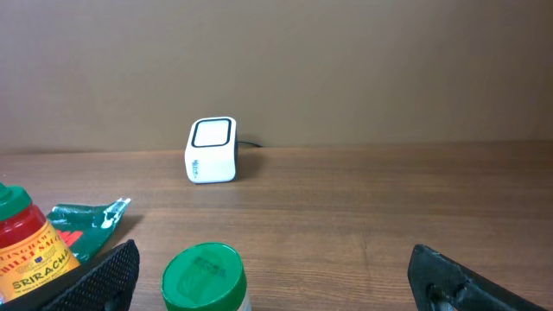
Prompt: How distant is the bottle at 37,258 from the gripper fingertips? (Unit: cm) Return JSON.
Response: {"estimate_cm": 23.9}

Prompt: How distant is the green ribbed lid at 204,284 from the gripper fingertips? (Unit: cm) Return JSON.
Response: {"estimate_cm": 14.3}

